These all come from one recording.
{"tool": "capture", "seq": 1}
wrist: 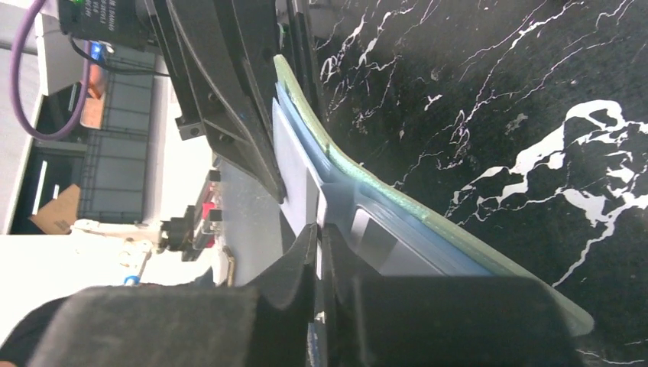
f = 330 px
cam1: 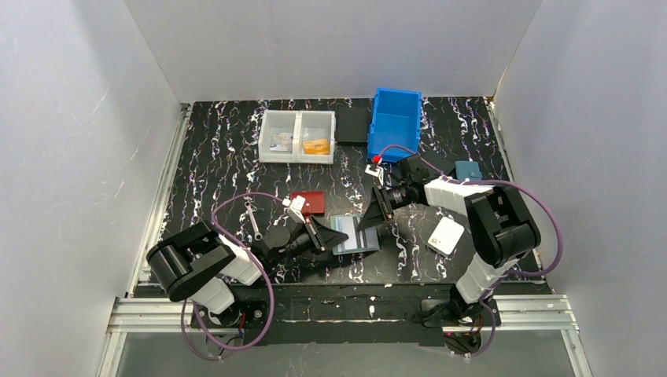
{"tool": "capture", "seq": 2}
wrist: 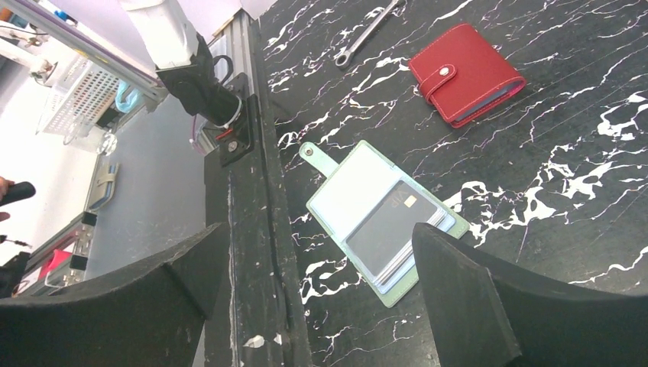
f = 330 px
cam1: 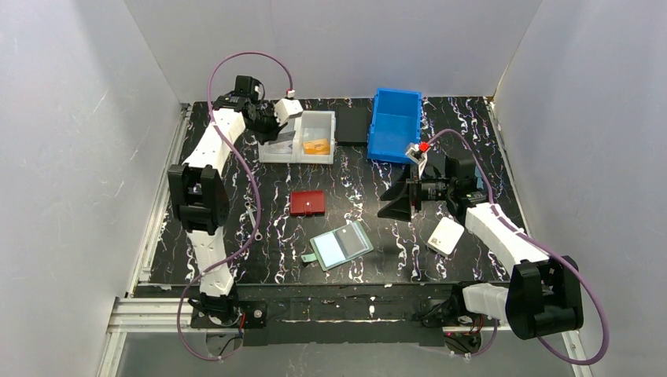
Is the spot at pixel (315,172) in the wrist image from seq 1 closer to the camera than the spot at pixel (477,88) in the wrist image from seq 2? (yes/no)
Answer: yes
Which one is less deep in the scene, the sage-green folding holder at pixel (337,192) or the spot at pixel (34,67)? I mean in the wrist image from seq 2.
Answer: the sage-green folding holder at pixel (337,192)
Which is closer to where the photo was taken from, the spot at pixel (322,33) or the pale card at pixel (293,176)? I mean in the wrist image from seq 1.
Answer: the pale card at pixel (293,176)
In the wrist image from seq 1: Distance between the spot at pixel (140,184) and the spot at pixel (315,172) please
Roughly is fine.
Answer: 240 centimeters
